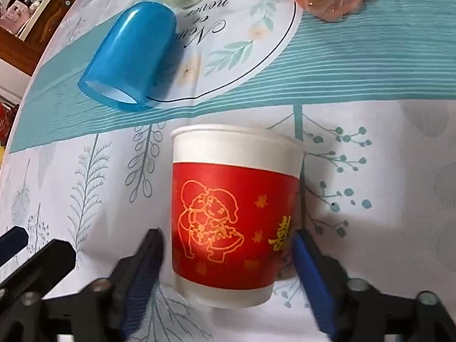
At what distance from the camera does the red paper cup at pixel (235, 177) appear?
approximately 9.9 cm
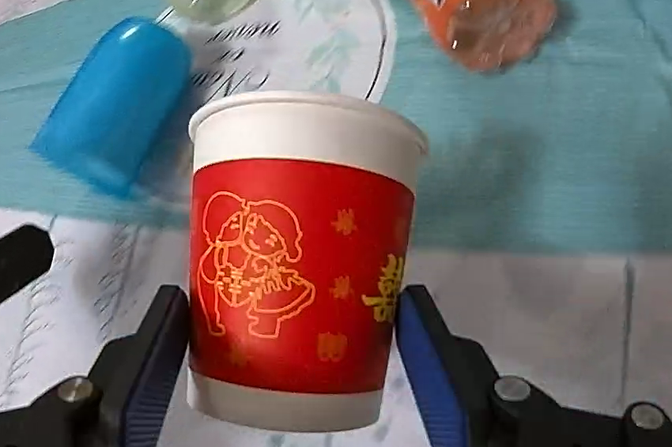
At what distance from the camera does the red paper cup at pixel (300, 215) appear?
approximately 9.9 cm
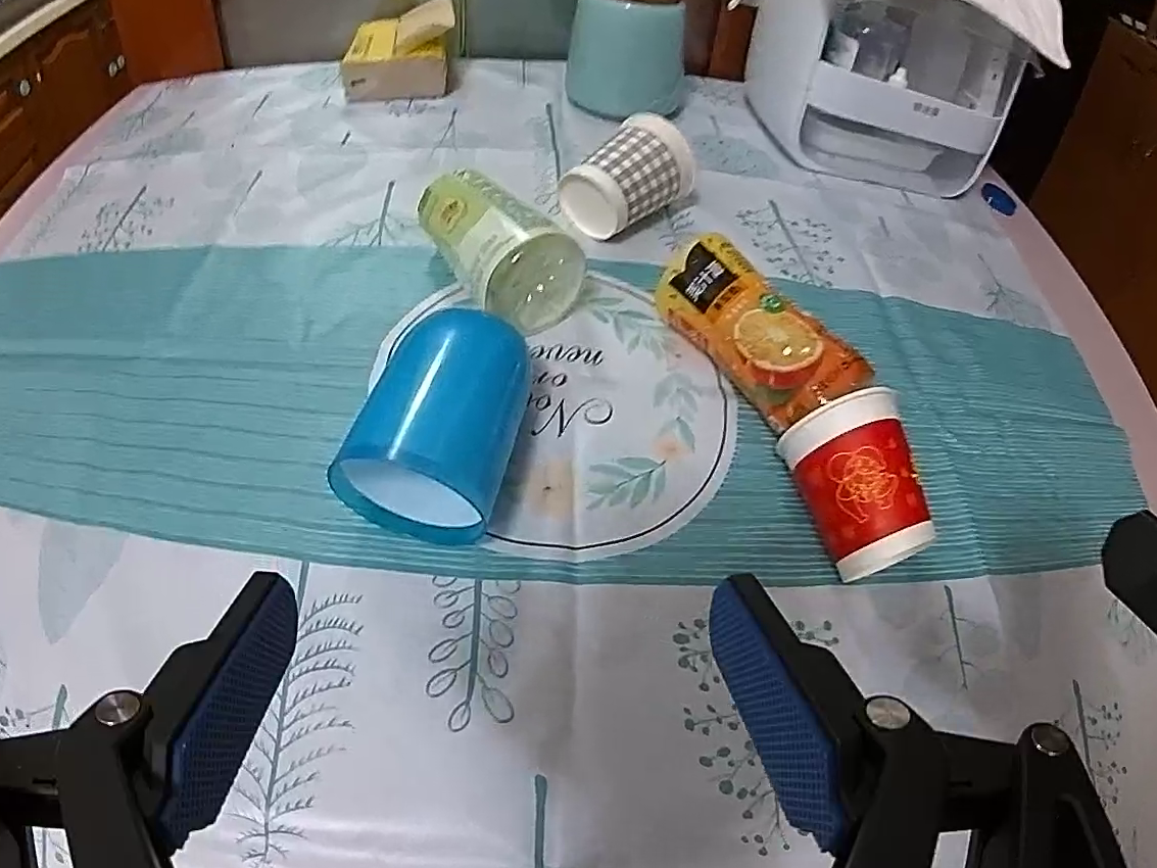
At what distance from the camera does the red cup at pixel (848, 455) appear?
approximately 25.5 cm
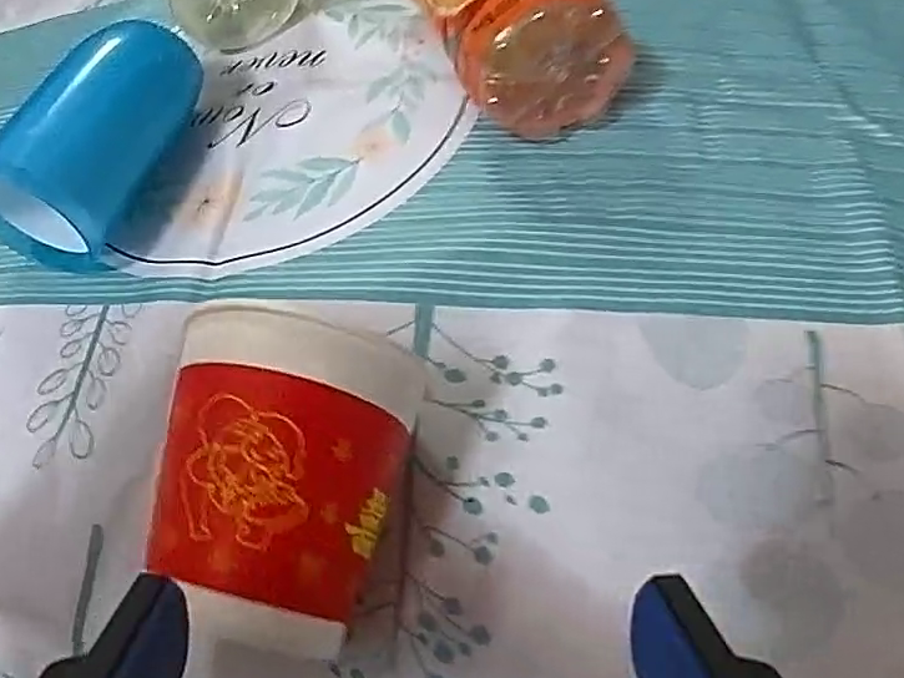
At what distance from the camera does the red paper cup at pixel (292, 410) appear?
approximately 17.0 cm
